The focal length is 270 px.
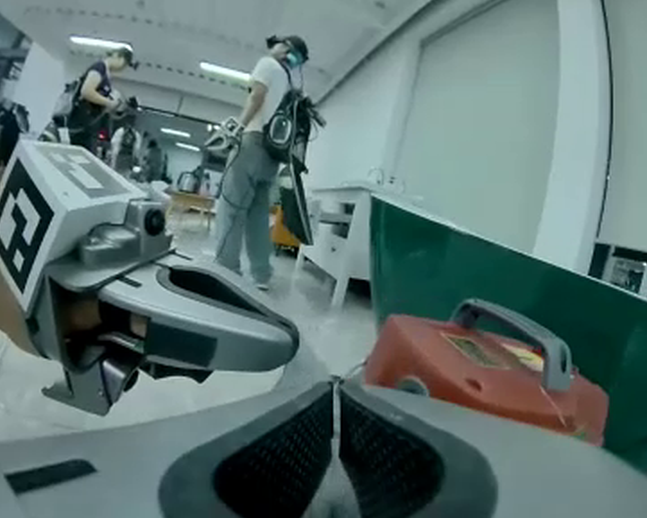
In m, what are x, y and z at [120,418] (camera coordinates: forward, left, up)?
(0.472, 0.446, -0.348)

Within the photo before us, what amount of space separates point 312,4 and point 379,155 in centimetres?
202.9

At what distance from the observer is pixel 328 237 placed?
1918 millimetres

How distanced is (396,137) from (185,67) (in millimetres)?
4442

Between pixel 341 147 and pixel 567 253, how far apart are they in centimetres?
290.0

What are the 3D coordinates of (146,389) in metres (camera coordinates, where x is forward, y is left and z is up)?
(0.588, 0.451, -0.331)

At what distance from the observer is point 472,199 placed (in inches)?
62.17

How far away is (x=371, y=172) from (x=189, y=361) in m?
2.256

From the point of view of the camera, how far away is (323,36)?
298.3cm

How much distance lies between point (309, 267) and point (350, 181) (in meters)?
1.247

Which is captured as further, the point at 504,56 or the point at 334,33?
the point at 334,33

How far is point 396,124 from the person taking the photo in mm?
2335

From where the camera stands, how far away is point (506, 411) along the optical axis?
136 millimetres

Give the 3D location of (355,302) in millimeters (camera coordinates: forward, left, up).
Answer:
(1879, -225, -304)

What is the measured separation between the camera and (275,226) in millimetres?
2827

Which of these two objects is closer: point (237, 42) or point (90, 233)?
point (90, 233)

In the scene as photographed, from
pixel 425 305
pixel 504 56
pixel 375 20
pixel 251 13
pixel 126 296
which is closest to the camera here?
pixel 126 296

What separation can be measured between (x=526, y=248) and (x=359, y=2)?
9.319 ft

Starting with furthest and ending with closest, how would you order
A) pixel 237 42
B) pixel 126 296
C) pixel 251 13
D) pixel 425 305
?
pixel 237 42 > pixel 251 13 > pixel 425 305 > pixel 126 296

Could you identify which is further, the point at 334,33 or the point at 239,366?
the point at 334,33

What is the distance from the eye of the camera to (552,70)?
3.431 feet

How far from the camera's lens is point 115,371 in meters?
0.130

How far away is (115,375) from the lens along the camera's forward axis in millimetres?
130
